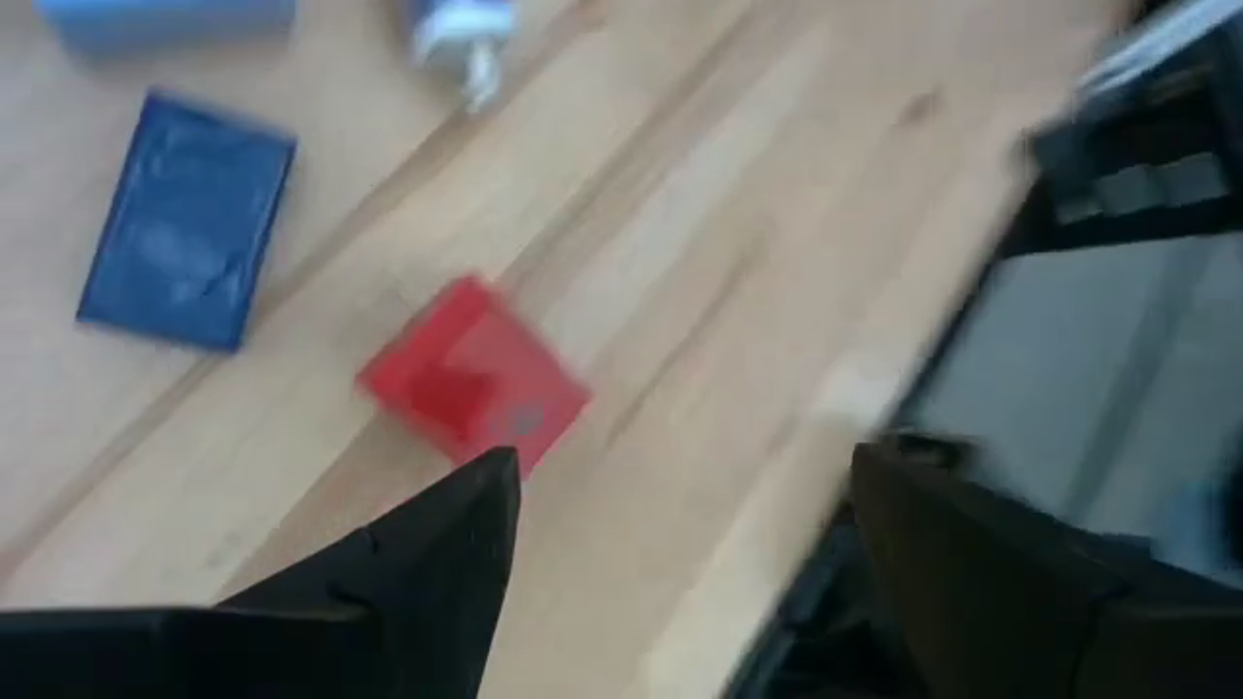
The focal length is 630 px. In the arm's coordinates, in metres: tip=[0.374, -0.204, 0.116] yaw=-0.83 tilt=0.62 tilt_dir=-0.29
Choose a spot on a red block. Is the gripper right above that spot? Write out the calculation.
Red block: pixel (469, 377)
Going straight down, the gripper lands at: (498, 409)
Error right in the picture ≈ -0.009 m
Error up in the picture ≈ 0.010 m
Picture right, in the arm's axes = (cos(yaw), sin(yaw)) = (cos(-0.83), sin(-0.83)) = (0.675, -0.738)
Picture up, in the arm's axes = (-sin(yaw), cos(yaw)) = (0.738, 0.675)
Move = error right × picture right + error up × picture up = -0.009 × (0.675, -0.738) + 0.010 × (0.738, 0.675) = (0.001, 0.013) m
Goal = tip + move = (0.374, -0.204) + (0.001, 0.013) = (0.375, -0.191) m
Distance to move = √(0.001² + 0.013²) = 0.013 m
Lined up (within 0.02 m)? 0.013 < 0.02, so yes
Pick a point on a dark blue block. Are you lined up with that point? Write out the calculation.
Dark blue block: pixel (183, 241)
Going straight down, the gripper lands at: (498, 409)
Error right in the picture ≈ -0.079 m
Error up in the picture ≈ 0.047 m
Picture right, in the arm's axes = (cos(yaw), sin(yaw)) = (cos(-0.83), sin(-0.83)) = (0.675, -0.738)
Picture up, in the arm's axes = (-sin(yaw), cos(yaw)) = (0.738, 0.675)
Move = error right × picture right + error up × picture up = -0.079 × (0.675, -0.738) + 0.047 × (0.738, 0.675) = (-0.019, 0.090) m
Goal = tip + move = (0.374, -0.204) + (-0.019, 0.090) = (0.355, -0.114) m
Distance to move = √((-0.019)² + 0.090²) = 0.092 m
Lined up (within 0.02 m)? 0.092 ≥ 0.02, so no
